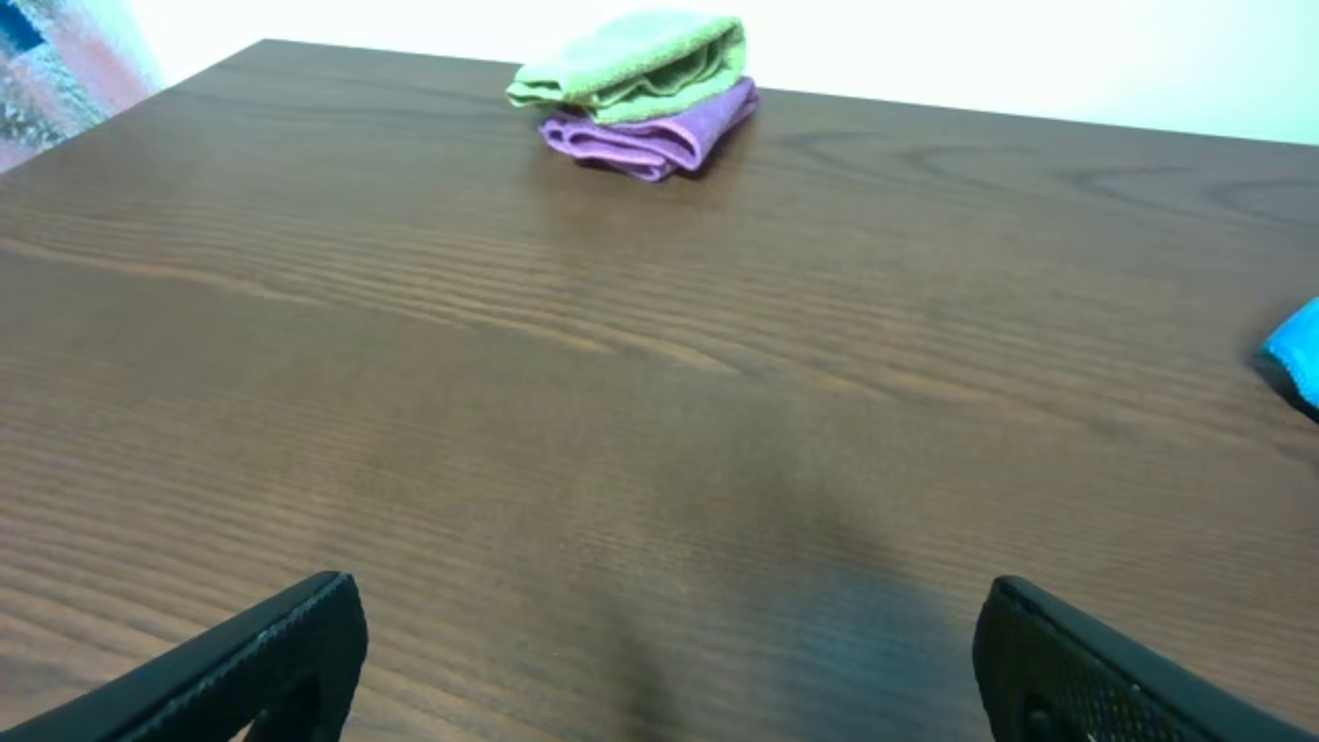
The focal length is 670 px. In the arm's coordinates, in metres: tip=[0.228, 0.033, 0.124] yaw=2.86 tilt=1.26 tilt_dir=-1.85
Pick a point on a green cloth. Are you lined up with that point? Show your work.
Green cloth: at (662, 60)
Spot straight below the gripper: below the image
Error right in the image ≈ -0.003 m
Error up in the image ≈ 0.413 m
Image right, in the arm's axes = (cos(yaw), sin(yaw)) = (cos(2.86), sin(2.86)) = (-0.961, 0.278)
Image up, in the arm's axes = (-sin(yaw), cos(yaw)) = (-0.278, -0.961)
Move = error right · image right + error up · image up = -0.003 · (-0.961, 0.278) + 0.413 · (-0.278, -0.961) = (-0.112, -0.398) m
Goal = tip + move = (0.228, 0.033) + (-0.112, -0.398) = (0.116, -0.365) m
Distance to move = √((-0.112)² + (-0.398)²) = 0.413 m
Lined up (within 0.02 m)? 0.413 ≥ 0.02, so no
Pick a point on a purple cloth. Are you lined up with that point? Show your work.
Purple cloth: at (648, 147)
Spot straight below the gripper: below the image
Error right in the image ≈ -0.011 m
Error up in the image ≈ 0.374 m
Image right, in the arm's axes = (cos(yaw), sin(yaw)) = (cos(2.86), sin(2.86)) = (-0.961, 0.278)
Image up, in the arm's axes = (-sin(yaw), cos(yaw)) = (-0.278, -0.961)
Move = error right · image right + error up · image up = -0.011 · (-0.961, 0.278) + 0.374 · (-0.278, -0.961) = (-0.093, -0.362) m
Goal = tip + move = (0.228, 0.033) + (-0.093, -0.362) = (0.135, -0.329) m
Distance to move = √((-0.093)² + (-0.362)²) = 0.374 m
Lined up (within 0.02 m)? 0.374 ≥ 0.02, so no
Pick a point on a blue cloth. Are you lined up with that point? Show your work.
Blue cloth: at (1284, 349)
Spot straight below the gripper: below the image
Error right in the image ≈ 0.300 m
Error up in the image ≈ 0.194 m
Image right, in the arm's axes = (cos(yaw), sin(yaw)) = (cos(2.86), sin(2.86)) = (-0.961, 0.278)
Image up, in the arm's axes = (-sin(yaw), cos(yaw)) = (-0.278, -0.961)
Move = error right · image right + error up · image up = 0.300 · (-0.961, 0.278) + 0.194 · (-0.278, -0.961) = (-0.342, -0.103) m
Goal = tip + move = (0.228, 0.033) + (-0.342, -0.103) = (-0.114, -0.070) m
Distance to move = √((-0.342)² + (-0.103)²) = 0.357 m
Lined up (within 0.02 m)? 0.357 ≥ 0.02, so no
